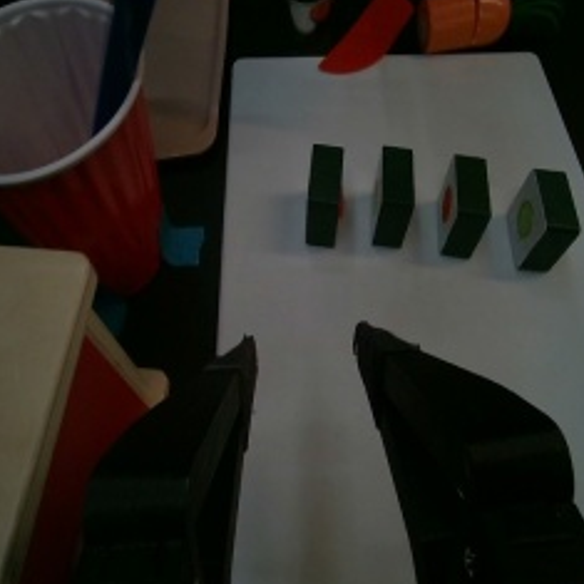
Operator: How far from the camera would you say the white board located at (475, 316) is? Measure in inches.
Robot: Roughly 9.7 in.
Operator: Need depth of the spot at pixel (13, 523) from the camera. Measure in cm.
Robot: Approximately 11.2 cm.
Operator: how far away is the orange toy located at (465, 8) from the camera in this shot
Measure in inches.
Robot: Approximately 12.8 in.
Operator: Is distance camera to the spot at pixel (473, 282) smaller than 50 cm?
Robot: yes
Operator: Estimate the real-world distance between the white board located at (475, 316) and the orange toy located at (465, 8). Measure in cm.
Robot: About 21.3 cm apart.
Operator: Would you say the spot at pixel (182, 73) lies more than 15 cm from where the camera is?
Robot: yes
